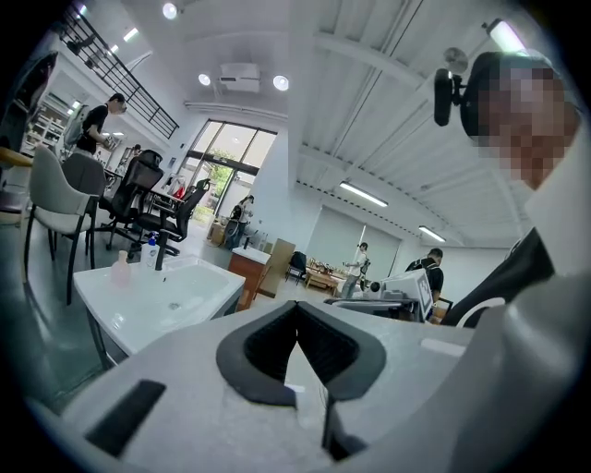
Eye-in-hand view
depth from camera for pixel [225, 171]
In m, please. Answer: 4.59 m
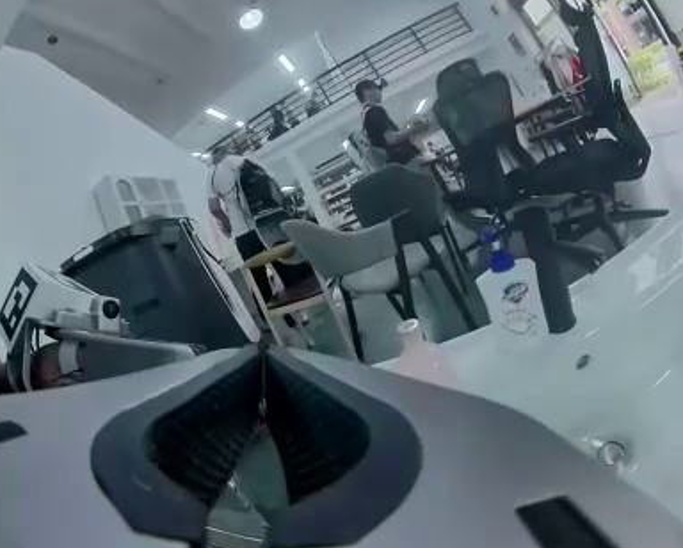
depth from camera for pixel [54, 326]
In m, please. Answer: 0.13 m
